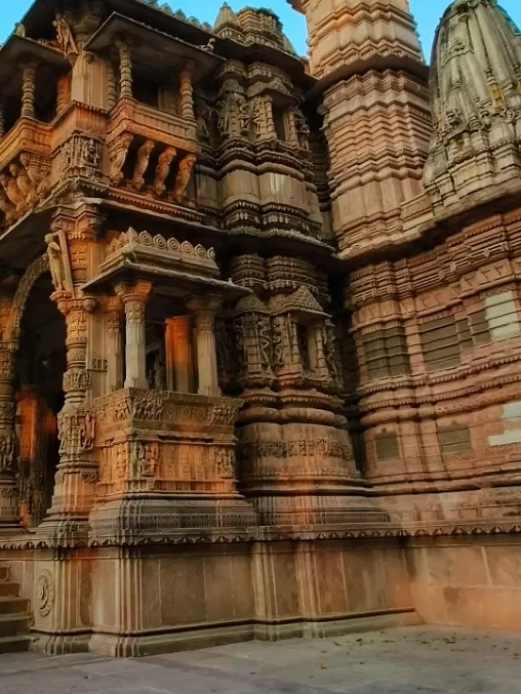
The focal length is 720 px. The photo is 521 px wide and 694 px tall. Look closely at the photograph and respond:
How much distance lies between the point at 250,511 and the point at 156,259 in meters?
4.61

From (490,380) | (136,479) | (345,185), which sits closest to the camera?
(136,479)

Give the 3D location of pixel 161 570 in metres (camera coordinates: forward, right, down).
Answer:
(11.28, -1.56, 3.29)

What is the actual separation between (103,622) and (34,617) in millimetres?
1528

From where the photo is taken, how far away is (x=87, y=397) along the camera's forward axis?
494 inches

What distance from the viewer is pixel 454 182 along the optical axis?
15.4 metres

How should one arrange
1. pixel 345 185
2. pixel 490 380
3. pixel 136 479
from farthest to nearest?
pixel 345 185
pixel 490 380
pixel 136 479

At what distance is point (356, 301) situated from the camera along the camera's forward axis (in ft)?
55.5

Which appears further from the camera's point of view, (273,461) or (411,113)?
(411,113)

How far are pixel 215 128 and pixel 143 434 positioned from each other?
8994 mm

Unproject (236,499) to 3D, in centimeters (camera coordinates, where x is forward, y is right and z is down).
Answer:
(1273, -49, 251)

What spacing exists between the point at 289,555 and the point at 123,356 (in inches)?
175

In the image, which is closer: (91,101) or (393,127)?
(91,101)

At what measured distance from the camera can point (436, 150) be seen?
16638mm

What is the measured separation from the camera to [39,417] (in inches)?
730

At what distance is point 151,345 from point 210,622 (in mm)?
9572

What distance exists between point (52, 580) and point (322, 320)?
25.0 ft

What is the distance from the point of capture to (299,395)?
14907 mm

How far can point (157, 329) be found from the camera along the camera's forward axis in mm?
18887

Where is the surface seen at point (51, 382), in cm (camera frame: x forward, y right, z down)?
(2045, -609, 98)

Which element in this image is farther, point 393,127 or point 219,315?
point 393,127

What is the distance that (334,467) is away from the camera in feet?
47.9

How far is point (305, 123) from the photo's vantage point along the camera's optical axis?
19085 millimetres
